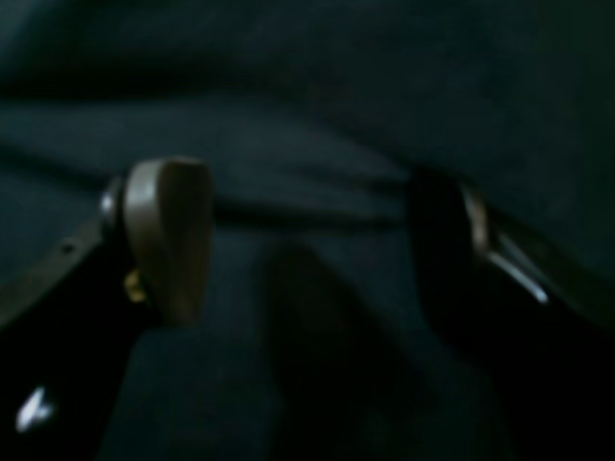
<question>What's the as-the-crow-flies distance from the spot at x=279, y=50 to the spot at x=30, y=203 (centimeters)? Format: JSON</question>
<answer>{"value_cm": 9.9}</answer>
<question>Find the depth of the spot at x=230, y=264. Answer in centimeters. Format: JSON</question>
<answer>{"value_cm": 11.7}</answer>
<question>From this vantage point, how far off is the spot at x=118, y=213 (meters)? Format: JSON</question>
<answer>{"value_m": 0.073}</answer>
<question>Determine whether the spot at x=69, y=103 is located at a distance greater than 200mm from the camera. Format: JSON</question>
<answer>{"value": false}</answer>
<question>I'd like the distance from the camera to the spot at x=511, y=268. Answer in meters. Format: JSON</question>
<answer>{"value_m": 0.068}</answer>
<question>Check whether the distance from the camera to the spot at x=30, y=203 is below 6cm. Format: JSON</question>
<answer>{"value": false}</answer>
